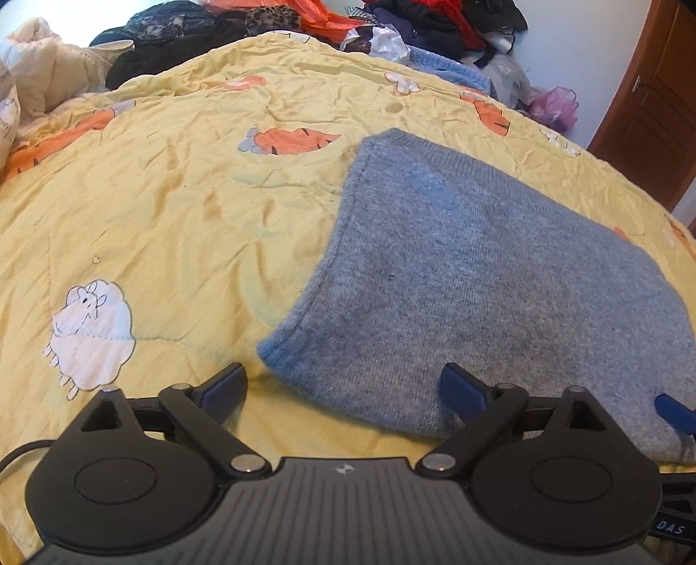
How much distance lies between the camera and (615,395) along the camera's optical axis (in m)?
0.15

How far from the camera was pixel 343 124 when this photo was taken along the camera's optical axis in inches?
12.45

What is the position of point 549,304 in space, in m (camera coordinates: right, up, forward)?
(0.134, -0.010, 0.183)

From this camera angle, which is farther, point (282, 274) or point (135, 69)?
point (135, 69)

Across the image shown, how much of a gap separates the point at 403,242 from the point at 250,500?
17.3 centimetres

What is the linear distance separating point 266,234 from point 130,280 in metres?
0.09

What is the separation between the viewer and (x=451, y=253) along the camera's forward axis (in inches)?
7.85

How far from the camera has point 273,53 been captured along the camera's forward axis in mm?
438

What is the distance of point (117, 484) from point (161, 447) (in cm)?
1.6

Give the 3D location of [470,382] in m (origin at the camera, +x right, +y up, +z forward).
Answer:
(0.047, -0.035, 0.111)

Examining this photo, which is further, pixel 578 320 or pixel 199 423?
pixel 578 320

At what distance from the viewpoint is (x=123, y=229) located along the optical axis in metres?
0.18

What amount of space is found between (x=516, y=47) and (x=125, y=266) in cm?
245.1

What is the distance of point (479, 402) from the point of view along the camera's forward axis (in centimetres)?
10.0

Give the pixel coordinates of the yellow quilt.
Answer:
(152, 209)

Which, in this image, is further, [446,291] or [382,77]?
[382,77]

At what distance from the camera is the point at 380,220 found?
206mm

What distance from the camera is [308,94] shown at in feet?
1.17
